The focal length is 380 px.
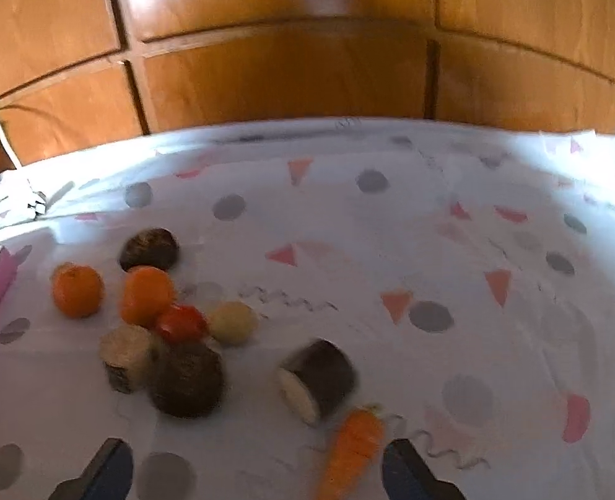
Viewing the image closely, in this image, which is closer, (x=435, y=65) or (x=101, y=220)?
(x=101, y=220)

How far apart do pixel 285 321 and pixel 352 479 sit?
114 millimetres

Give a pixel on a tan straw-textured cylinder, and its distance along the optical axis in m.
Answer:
(128, 356), 0.184 m

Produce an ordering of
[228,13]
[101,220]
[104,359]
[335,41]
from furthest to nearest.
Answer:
[335,41]
[228,13]
[101,220]
[104,359]

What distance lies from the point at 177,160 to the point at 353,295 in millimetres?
297

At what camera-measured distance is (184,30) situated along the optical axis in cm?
41.2

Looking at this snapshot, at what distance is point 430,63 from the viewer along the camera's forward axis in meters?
0.457

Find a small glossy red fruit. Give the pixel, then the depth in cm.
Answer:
(181, 322), 21.0 cm

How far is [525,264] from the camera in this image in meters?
0.287

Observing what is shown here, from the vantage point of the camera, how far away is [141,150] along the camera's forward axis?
1.560ft

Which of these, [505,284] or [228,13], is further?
[228,13]

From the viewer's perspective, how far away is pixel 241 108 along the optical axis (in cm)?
48.2

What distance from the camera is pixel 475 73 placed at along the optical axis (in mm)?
462

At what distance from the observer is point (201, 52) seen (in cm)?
43.4

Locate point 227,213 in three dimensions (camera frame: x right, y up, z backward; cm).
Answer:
(-7.2, 3.5, -34.5)

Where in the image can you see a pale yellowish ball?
[233,322]

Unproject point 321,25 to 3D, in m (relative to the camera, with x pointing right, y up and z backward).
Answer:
(0.027, 0.289, -0.427)

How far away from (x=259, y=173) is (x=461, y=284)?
21.2 cm

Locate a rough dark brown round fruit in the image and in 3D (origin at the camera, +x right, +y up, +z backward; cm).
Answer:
(187, 378), at (-6.0, -6.3, -17.5)

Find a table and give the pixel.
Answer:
[543, 288]

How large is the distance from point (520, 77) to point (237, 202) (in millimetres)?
454

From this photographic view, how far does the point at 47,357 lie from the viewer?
0.676 feet
